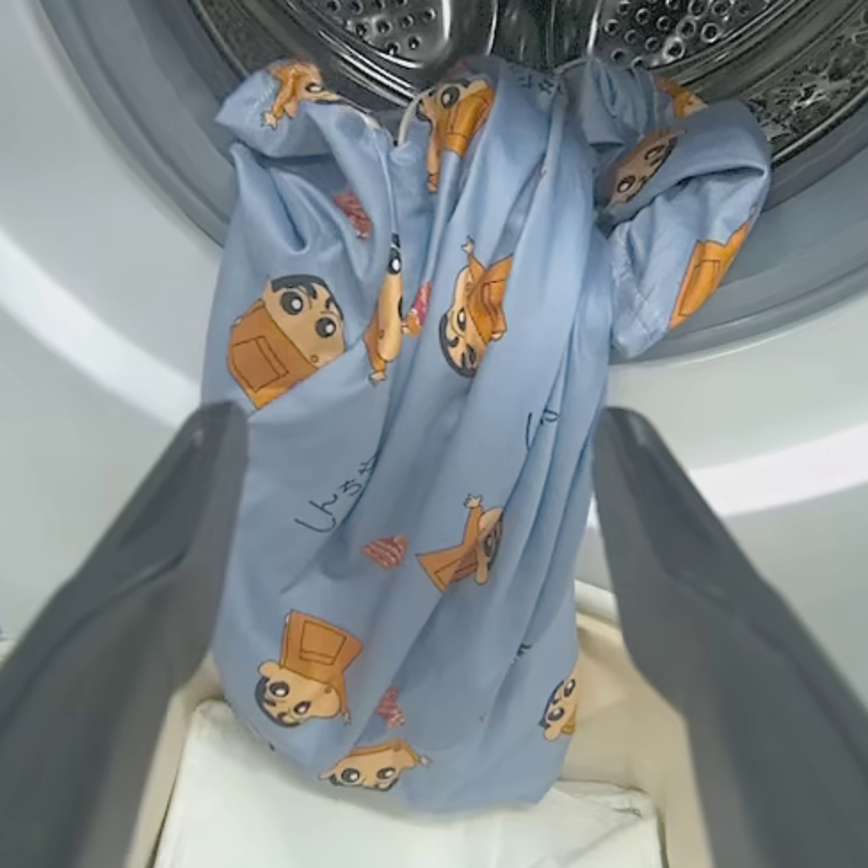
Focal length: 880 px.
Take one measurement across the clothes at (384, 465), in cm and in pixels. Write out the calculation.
Real span ≈ 31.8 cm
Opposite edges: (283, 760), (523, 66)
Span in pixels = √((523 − 283)² + (760 − 66)²) = 734 px
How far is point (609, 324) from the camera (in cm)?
32.7
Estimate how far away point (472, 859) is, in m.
0.440
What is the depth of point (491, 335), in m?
0.327
